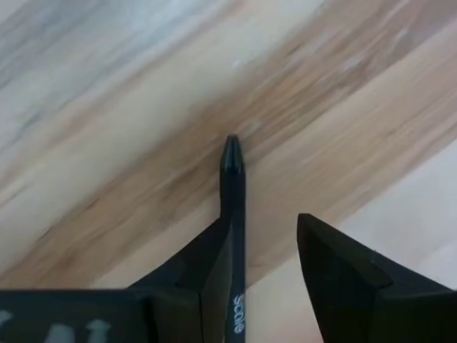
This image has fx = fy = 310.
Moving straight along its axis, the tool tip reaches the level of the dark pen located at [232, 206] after 0.4 inches.
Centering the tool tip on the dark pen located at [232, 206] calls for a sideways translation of 0.4 inches to the left.
